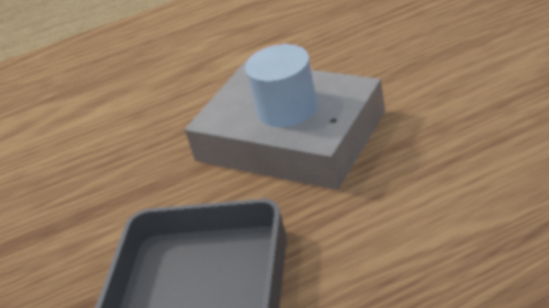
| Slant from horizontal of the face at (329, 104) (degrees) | 0 |
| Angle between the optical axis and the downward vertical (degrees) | 52 |
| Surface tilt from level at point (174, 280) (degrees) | 0 |
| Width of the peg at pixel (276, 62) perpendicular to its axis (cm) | 4 |
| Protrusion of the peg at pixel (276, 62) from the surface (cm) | 4 |
